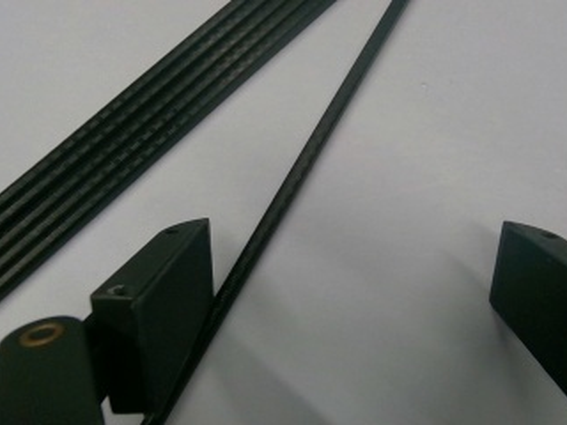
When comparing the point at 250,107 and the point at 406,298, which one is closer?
the point at 406,298

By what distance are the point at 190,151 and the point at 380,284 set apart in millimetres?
74

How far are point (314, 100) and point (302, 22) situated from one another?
1.44 inches

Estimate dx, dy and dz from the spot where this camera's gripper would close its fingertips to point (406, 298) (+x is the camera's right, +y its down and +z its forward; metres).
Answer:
(0.017, 0.018, -0.004)

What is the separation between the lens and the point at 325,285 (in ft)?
0.36

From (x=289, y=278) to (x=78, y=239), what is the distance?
6.4 centimetres

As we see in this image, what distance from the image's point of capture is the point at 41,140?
0.441 feet

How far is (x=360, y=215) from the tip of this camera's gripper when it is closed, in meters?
0.009

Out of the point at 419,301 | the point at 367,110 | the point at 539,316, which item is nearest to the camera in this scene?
the point at 539,316

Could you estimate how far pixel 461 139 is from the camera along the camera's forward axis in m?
0.12

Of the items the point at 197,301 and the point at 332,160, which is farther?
the point at 332,160

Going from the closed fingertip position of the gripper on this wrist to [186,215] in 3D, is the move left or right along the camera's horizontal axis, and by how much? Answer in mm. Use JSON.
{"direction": "left", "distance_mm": 47}

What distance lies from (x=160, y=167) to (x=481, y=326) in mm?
108

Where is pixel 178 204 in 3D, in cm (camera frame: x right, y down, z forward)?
(-3.2, -0.2, 12.1)

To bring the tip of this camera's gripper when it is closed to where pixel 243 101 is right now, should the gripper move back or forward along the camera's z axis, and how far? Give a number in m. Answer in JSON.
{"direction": "forward", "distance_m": 0.024}

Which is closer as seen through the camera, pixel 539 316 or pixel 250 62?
pixel 539 316

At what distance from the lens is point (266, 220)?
11.7cm

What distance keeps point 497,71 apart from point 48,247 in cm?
15.9

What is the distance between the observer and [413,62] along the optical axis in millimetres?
138

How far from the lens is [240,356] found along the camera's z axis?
4.25 inches

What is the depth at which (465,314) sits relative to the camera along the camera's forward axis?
4.11 inches

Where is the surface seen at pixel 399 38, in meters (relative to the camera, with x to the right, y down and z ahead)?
(0.044, -0.067, 0.143)

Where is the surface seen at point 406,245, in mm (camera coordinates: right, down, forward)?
(36, 10, 111)

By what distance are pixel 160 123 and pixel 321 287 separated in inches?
2.96

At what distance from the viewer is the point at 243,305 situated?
11.1 cm

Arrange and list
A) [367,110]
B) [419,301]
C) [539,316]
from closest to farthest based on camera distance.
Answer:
1. [539,316]
2. [419,301]
3. [367,110]

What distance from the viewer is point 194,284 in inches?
3.19
